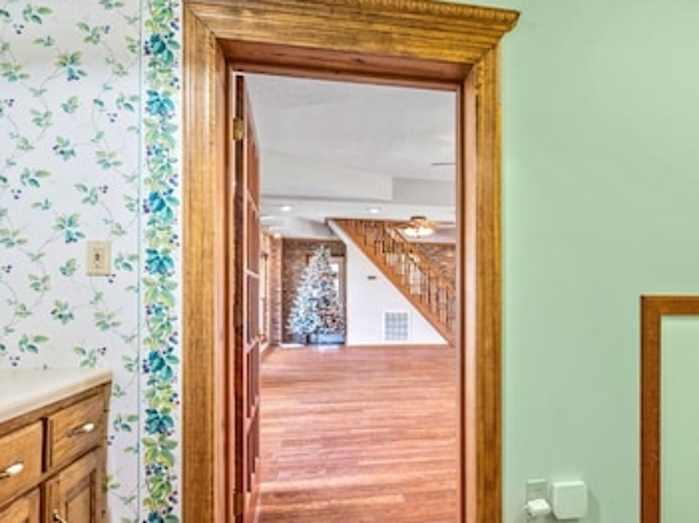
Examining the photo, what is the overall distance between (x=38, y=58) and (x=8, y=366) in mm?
901

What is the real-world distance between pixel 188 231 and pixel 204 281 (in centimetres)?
16

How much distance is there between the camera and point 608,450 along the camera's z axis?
1.85 meters

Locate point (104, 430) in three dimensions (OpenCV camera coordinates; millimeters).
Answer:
(-708, 506, 1714)

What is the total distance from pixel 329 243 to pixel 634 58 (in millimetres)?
9770

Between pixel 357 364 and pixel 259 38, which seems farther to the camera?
pixel 357 364

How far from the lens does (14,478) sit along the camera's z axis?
4.16 feet

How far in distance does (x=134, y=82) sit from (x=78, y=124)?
203 millimetres

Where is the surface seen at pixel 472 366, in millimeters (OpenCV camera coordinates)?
(435, 369, 1858)

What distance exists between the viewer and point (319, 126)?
15.1 feet

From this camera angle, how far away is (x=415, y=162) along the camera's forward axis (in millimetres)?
5743

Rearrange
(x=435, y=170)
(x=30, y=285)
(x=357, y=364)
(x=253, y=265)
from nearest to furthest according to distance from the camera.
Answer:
(x=30, y=285), (x=253, y=265), (x=435, y=170), (x=357, y=364)

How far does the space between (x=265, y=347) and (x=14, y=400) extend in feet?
30.7

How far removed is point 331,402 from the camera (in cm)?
513

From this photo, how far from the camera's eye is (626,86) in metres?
1.93

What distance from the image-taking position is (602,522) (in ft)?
6.01

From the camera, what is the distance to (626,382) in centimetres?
187

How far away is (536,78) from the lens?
1912mm

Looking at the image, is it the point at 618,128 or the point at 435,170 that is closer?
the point at 618,128

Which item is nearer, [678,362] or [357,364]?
[678,362]

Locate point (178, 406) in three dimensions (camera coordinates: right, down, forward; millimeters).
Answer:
(-507, 448, 1740)

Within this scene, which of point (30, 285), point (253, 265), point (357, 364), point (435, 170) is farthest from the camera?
point (357, 364)

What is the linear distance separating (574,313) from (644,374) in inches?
14.0
